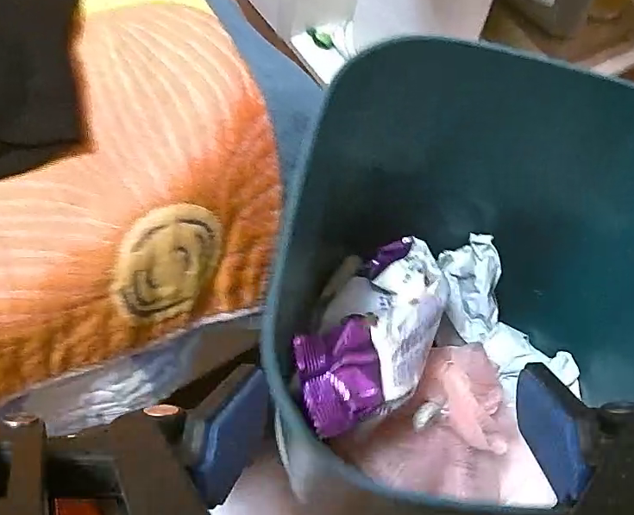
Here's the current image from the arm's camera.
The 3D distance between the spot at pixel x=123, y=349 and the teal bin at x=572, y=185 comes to 29.7cm.
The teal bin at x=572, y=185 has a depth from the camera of 38.5cm.
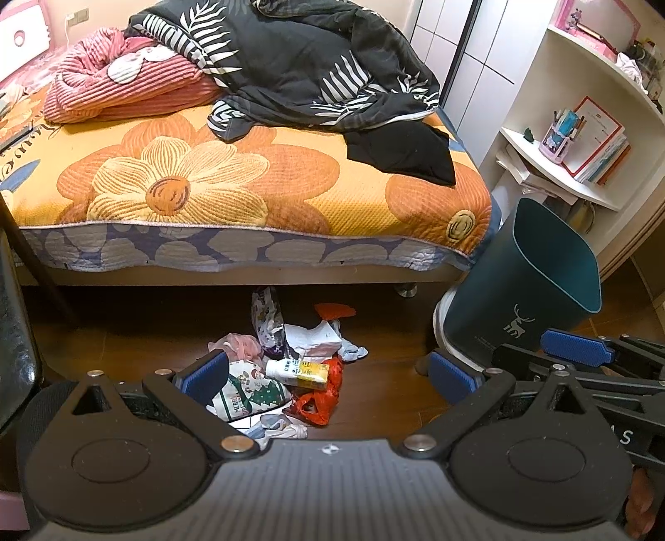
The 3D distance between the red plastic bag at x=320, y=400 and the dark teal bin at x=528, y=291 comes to 48.3cm.
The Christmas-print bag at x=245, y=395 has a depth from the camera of 63.9cm.
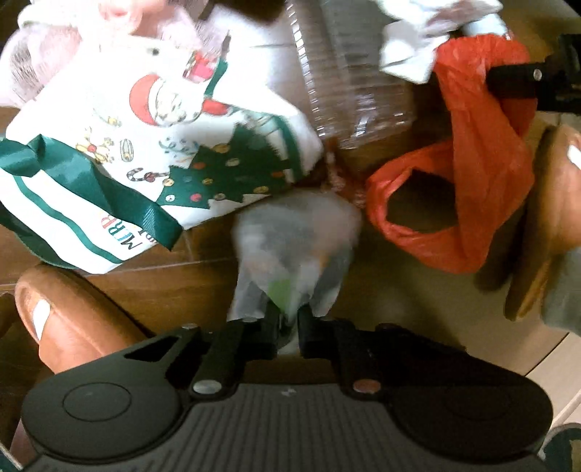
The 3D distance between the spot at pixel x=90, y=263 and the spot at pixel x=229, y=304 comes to 12.1cm.
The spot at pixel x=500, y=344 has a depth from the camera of 34.0cm.
